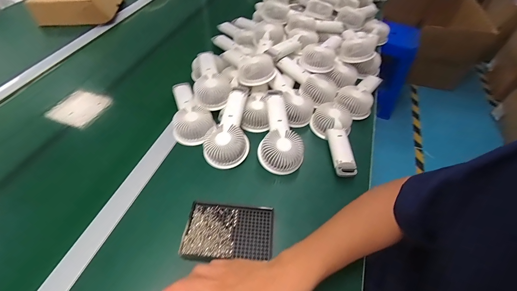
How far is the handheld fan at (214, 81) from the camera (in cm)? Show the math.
Opposite edges: (196, 57), (223, 107)
Physical size ≈ 13.4 cm
Size in pixels = sqrt((223 - 196)^2 + (107 - 57)^2) = 57 px
Focal length ≈ 250 px
Depth = focal length * physical size / size in pixels = 250 * 13.4 / 57 = 58.8 cm
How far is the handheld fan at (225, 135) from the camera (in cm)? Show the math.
Opposite edges: (233, 88), (232, 168)
Physical size ≈ 16.3 cm
Size in pixels = sqrt((233 - 232)^2 + (168 - 88)^2) = 80 px
Depth = focal length * physical size / size in pixels = 250 * 16.3 / 80 = 50.9 cm
